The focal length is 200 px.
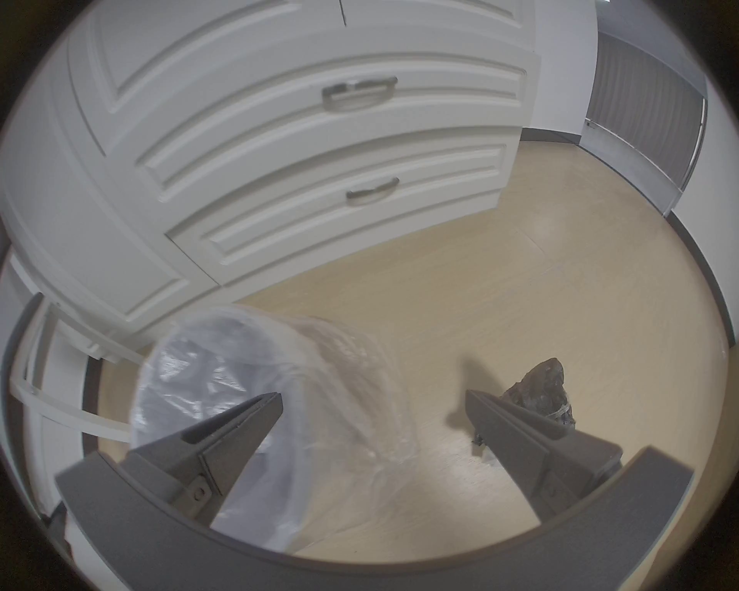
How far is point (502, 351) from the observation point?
1.070 feet

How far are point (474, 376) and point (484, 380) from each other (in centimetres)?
2.1

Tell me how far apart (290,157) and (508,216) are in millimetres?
601

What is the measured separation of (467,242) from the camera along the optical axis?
0.47 metres

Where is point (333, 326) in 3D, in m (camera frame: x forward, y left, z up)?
(0.409, 0.075, -0.062)

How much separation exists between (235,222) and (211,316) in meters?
0.24

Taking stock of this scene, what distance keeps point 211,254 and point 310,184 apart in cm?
24.9

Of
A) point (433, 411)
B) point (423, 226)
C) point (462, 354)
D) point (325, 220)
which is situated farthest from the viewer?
point (423, 226)

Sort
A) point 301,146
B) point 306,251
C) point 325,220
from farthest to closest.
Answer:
point 306,251 → point 325,220 → point 301,146

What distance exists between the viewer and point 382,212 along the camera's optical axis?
0.42 metres

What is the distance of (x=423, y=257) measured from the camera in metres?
0.47

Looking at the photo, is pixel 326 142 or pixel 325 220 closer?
pixel 326 142

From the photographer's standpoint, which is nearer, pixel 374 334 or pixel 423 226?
pixel 374 334

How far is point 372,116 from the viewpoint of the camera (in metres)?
0.24

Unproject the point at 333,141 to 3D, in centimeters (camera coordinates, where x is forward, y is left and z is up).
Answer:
(25.7, 5.6, 23.7)

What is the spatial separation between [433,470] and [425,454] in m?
0.03

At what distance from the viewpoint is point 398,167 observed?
34.2 centimetres

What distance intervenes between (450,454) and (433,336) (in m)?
0.21

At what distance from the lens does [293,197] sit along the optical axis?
1.069ft

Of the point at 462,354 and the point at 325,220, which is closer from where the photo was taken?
the point at 462,354

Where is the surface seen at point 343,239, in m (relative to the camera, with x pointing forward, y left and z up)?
(0.454, 0.060, 0.133)

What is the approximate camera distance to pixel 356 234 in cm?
45.5

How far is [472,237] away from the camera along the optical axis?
48.0cm
